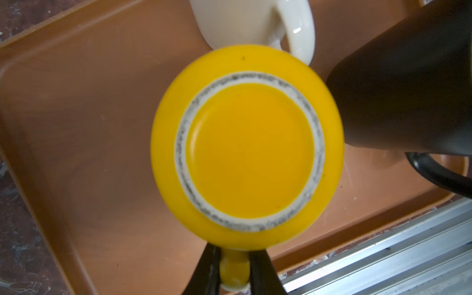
Assume the orange tray at 89,115 stays where it is. Does the gripper need to move right to align with it? (yes/no)
=> no
With respect to the yellow mug at 249,150, is the orange tray at 89,115 on the right or the left as seen in the photo?
=> left
Would you say the orange tray at 89,115 is farther from the viewer than the yellow mug at 249,150, or closer to the viewer?
=> farther
